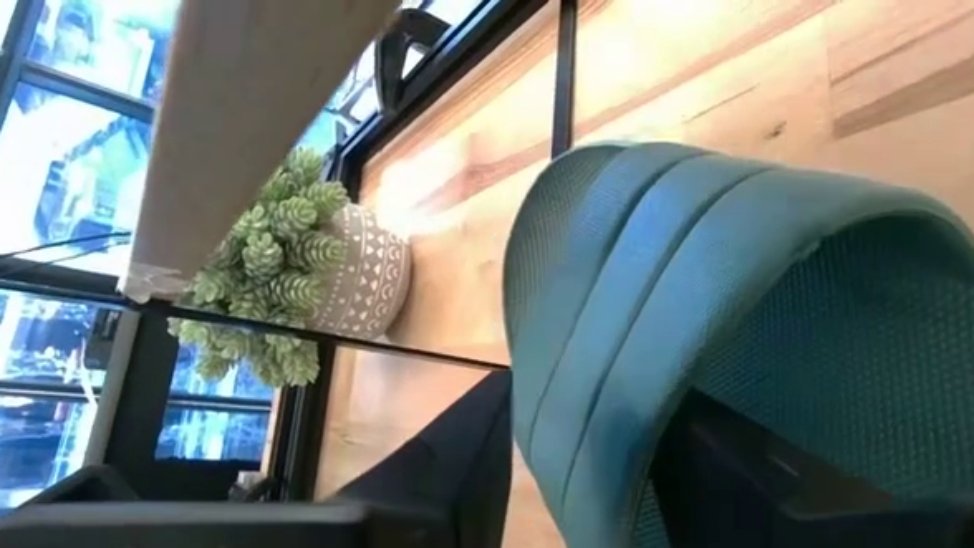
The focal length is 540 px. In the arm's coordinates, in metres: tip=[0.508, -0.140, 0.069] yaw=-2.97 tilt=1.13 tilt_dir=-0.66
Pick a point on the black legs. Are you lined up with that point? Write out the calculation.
Black legs: at (564, 76)
Where the gripper would land if lowered vertically: (580, 392)
Offset right in the picture ≈ -0.080 m
Offset up in the picture ≈ 0.180 m
Picture right, in the arm's axes = (cos(yaw), sin(yaw)) = (cos(-2.97), sin(-2.97)) = (-0.985, -0.171)
Picture up, in the arm's axes = (-sin(yaw), cos(yaw)) = (0.171, -0.985)
Move = offset right · picture right + offset up · picture up = -0.080 · (-0.985, -0.171) + 0.180 · (0.171, -0.985) = (0.110, -0.164) m
New position = tip + move = (0.508, -0.140) + (0.110, -0.164) = (0.618, -0.304) m
Length of the move = √(0.110² + (-0.164)²) = 0.197 m
Lined up (within 0.02 m)? 0.197 ≥ 0.02, so no
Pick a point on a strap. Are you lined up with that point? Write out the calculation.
Strap: at (703, 313)
Where the gripper would land if lowered vertically: (580, 392)
Offset right in the picture ≈ 0.035 m
Offset up in the picture ≈ 0.006 m
Picture right, in the arm's axes = (cos(yaw), sin(yaw)) = (cos(-2.97), sin(-2.97)) = (-0.985, -0.171)
Picture up, in the arm's axes = (-sin(yaw), cos(yaw)) = (0.171, -0.985)
Move = offset right · picture right + offset up · picture up = 0.035 · (-0.985, -0.171) + 0.006 · (0.171, -0.985) = (-0.033, -0.012) m
New position = tip + move = (0.508, -0.140) + (-0.033, -0.012) = (0.475, -0.152) m
Length of the move = √((-0.033)² + (-0.012)²) = 0.035 m
Lined up (within 0.02 m)? 0.035 ≥ 0.02, so no
